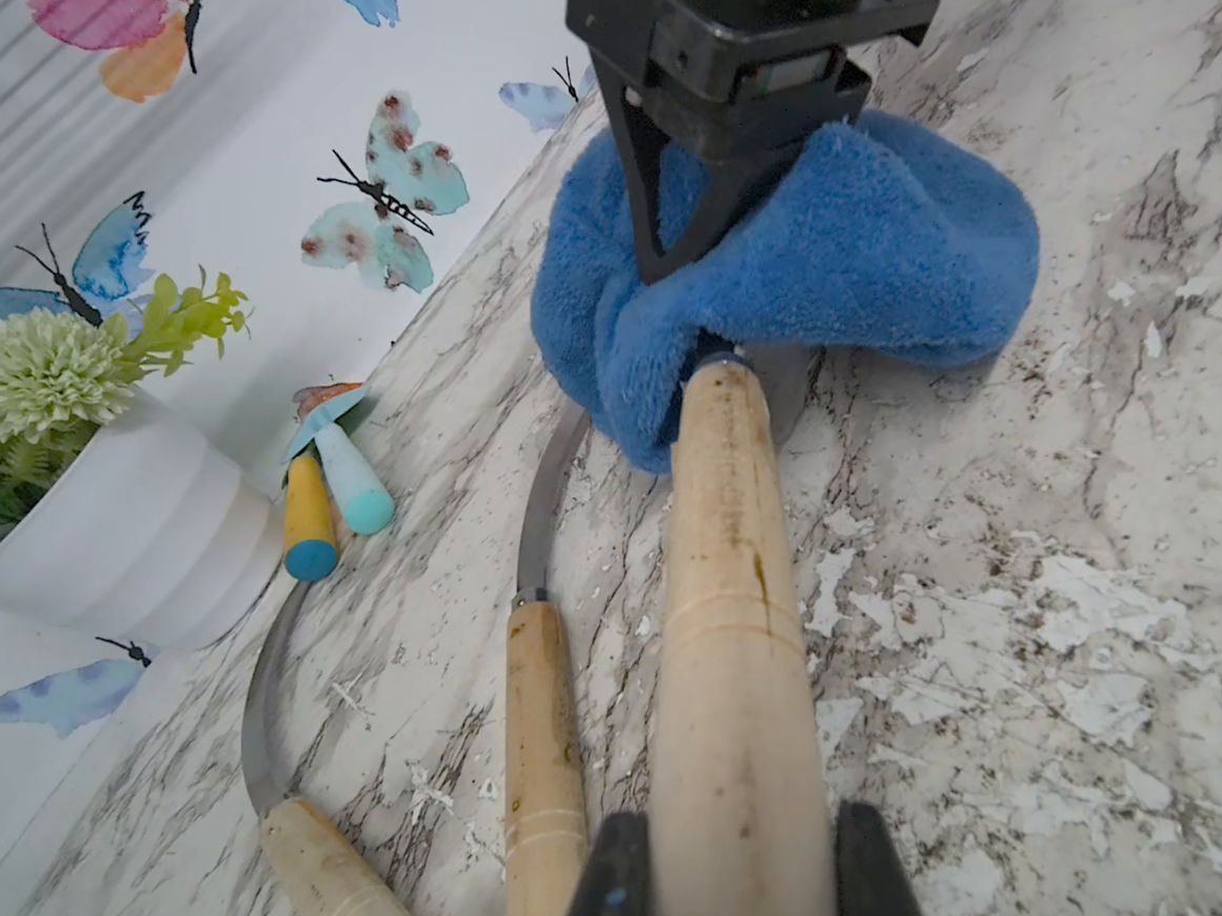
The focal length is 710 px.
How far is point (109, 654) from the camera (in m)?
0.474
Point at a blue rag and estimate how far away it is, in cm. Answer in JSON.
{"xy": [889, 248], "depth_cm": 17.9}
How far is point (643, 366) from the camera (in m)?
0.212
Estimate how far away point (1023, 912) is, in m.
0.149
